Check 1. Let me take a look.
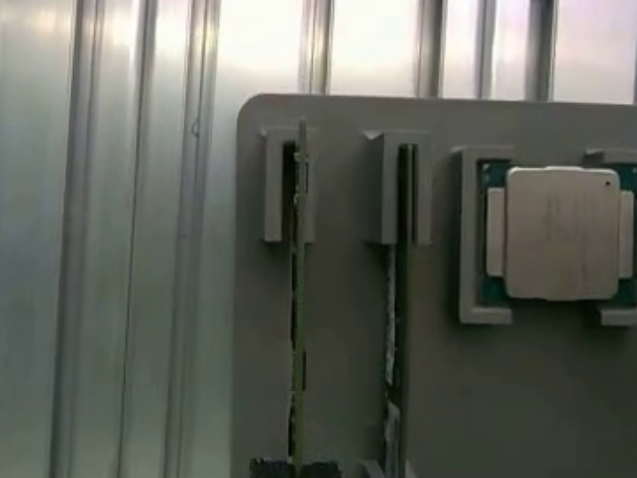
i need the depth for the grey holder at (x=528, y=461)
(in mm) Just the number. 247
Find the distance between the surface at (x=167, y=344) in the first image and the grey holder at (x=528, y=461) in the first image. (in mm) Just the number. 131
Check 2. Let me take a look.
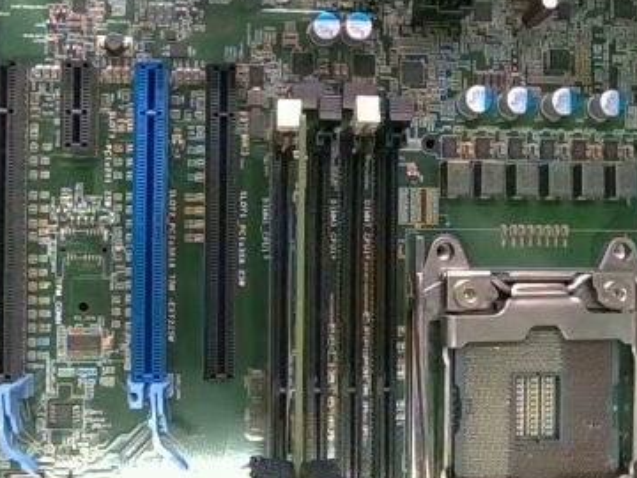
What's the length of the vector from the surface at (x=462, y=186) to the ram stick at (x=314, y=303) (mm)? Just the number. 57
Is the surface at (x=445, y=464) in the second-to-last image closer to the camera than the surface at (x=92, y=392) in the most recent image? no
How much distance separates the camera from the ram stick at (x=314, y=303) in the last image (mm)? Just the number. 209
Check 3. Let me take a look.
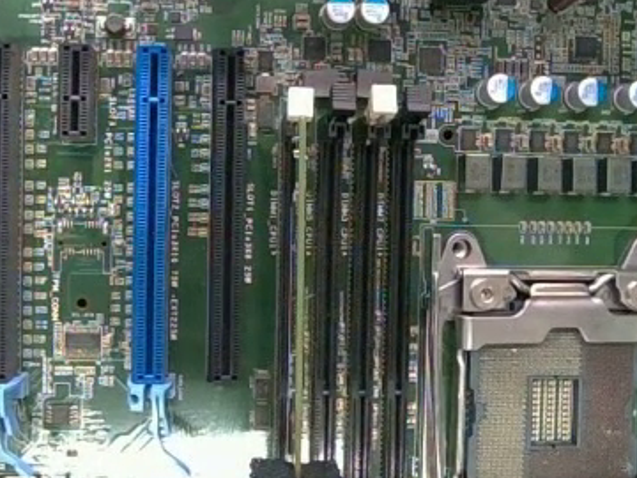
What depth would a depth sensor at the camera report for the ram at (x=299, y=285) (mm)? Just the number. 192
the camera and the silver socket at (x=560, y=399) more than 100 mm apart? yes
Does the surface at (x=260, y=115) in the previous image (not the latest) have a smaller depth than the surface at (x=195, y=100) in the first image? yes
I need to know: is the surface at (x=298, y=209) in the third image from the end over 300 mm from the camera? no
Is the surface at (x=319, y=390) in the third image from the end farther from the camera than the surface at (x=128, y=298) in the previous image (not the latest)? yes
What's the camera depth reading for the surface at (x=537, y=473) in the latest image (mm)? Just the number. 210
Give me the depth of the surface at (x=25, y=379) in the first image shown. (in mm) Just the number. 234
